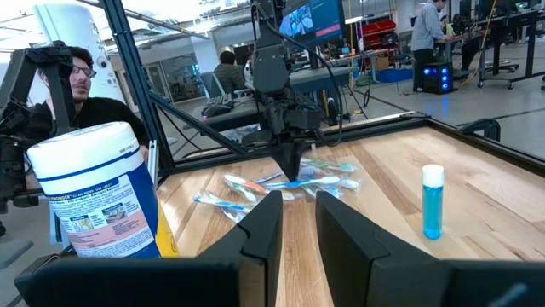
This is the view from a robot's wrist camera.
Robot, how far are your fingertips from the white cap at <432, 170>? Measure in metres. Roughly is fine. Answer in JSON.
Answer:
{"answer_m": 0.28}
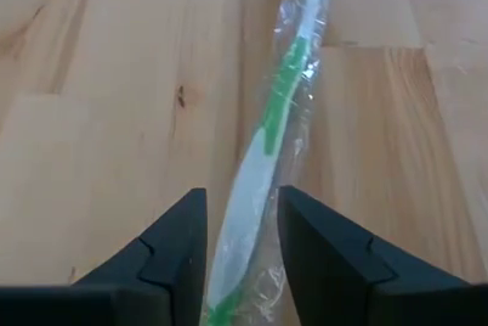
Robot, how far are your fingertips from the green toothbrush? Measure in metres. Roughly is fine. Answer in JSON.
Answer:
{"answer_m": 0.03}
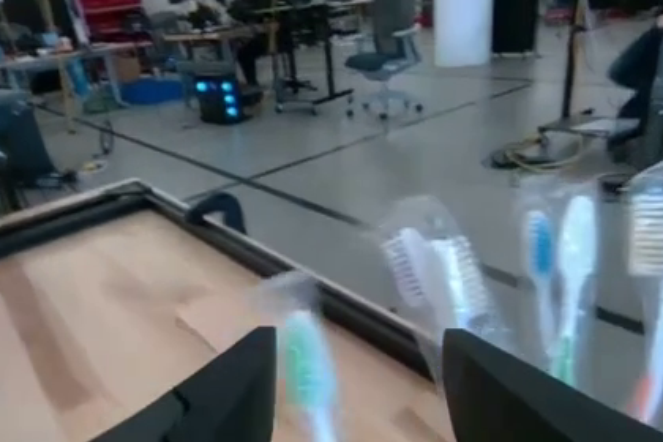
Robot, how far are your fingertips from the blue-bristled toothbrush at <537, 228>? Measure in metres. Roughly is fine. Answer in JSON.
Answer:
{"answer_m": 0.15}
